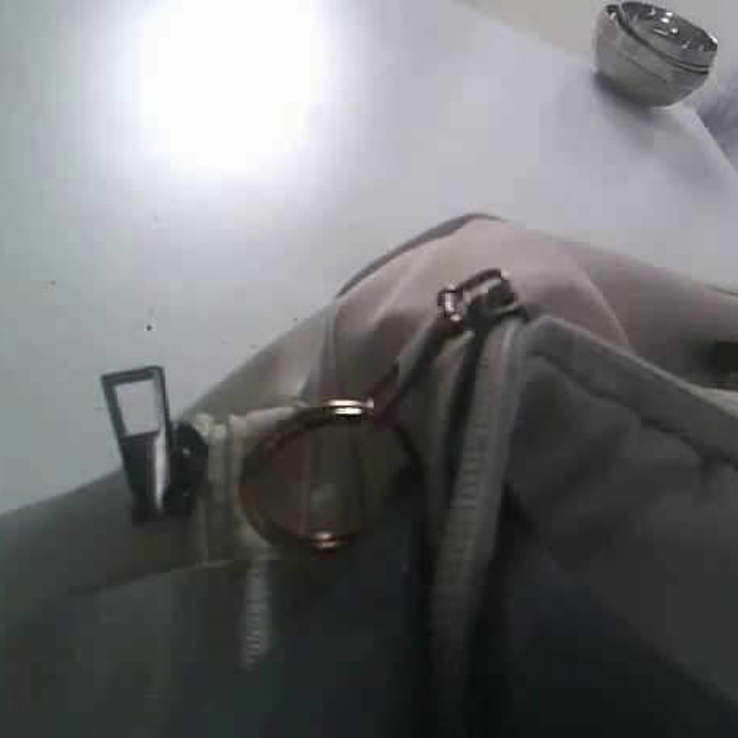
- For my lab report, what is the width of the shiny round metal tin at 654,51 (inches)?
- My estimate is 5.8 inches.
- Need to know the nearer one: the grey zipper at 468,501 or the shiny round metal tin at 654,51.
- the grey zipper
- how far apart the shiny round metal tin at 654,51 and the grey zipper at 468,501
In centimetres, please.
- About 94.2 centimetres, straight-line.
